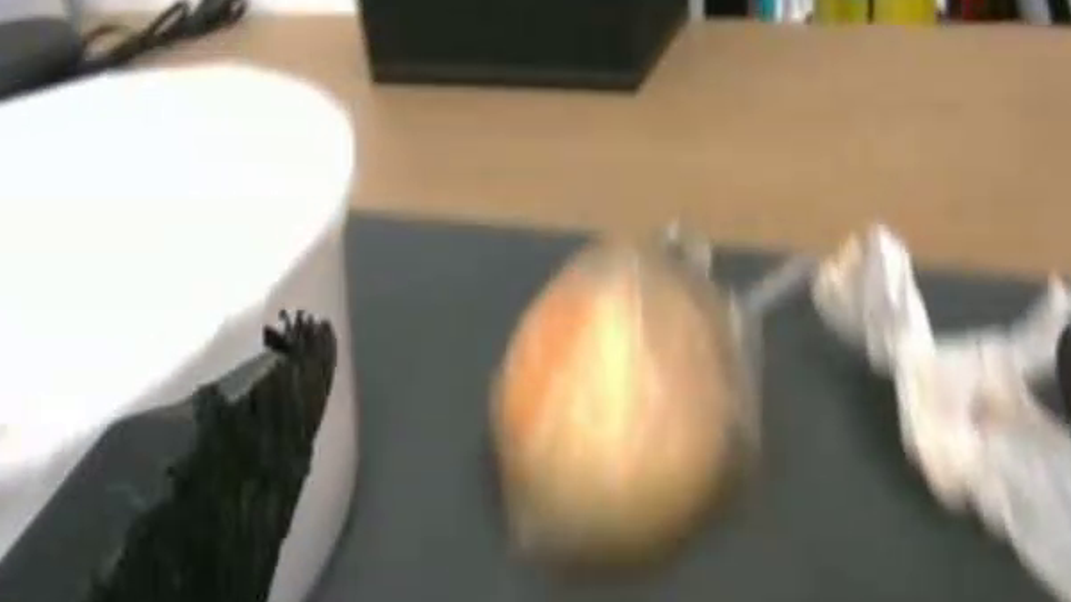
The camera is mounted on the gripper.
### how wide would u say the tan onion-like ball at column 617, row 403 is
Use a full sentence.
The real-world width of the tan onion-like ball at column 617, row 403 is close to 77 mm.

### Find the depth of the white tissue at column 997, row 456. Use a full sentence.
The z-distance from the camera to the white tissue at column 997, row 456 is 255 mm.

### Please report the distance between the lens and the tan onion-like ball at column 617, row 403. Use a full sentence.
The tan onion-like ball at column 617, row 403 is at a depth of 246 mm.

